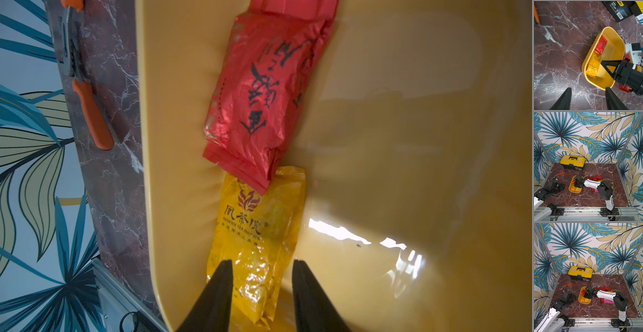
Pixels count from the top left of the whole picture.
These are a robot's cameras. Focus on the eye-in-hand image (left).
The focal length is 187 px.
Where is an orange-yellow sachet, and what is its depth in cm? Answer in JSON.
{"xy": [259, 229], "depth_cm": 11.3}
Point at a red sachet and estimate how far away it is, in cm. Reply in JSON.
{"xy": [259, 100], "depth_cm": 9.6}
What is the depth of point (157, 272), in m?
0.128
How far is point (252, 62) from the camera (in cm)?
9.5
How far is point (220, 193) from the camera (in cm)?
15.7
